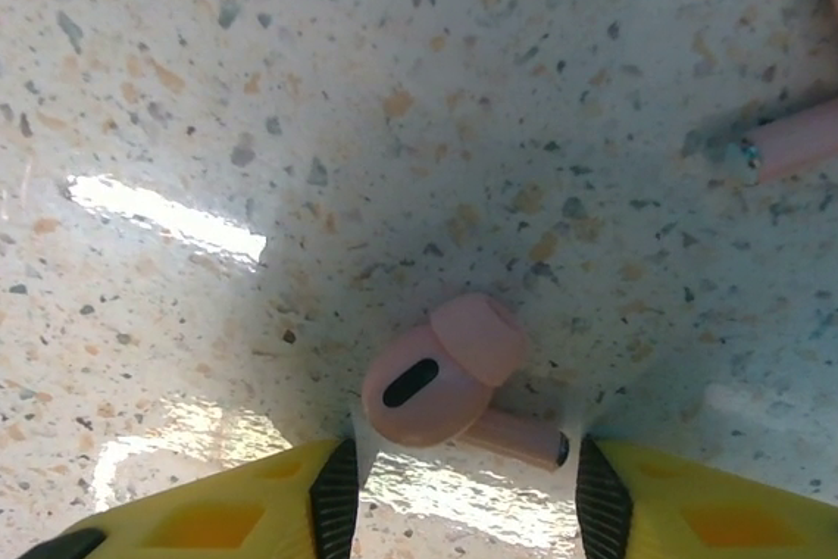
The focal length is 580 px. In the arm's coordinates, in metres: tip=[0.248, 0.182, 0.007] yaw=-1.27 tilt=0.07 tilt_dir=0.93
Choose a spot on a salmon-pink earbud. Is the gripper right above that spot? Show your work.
Salmon-pink earbud: pixel (441, 384)
Where the gripper would land: (466, 468)
Offset right in the picture ≈ -0.003 m
Offset up in the picture ≈ 0.022 m
Picture right, in the arm's axes = (cos(yaw), sin(yaw)) = (cos(-1.27), sin(-1.27)) = (0.296, -0.955)
Picture up, in the arm's axes = (-sin(yaw), cos(yaw)) = (0.955, 0.296)
Move = offset right × picture right + offset up × picture up = -0.003 × (0.296, -0.955) + 0.022 × (0.955, 0.296) = (0.020, 0.009) m
New position = tip + move = (0.248, 0.182) + (0.020, 0.009) = (0.268, 0.191) m
Length of the move = √(0.020² + 0.009²) = 0.022 m
Lined up (within 0.02 m)? 0.022 ≥ 0.02, so no
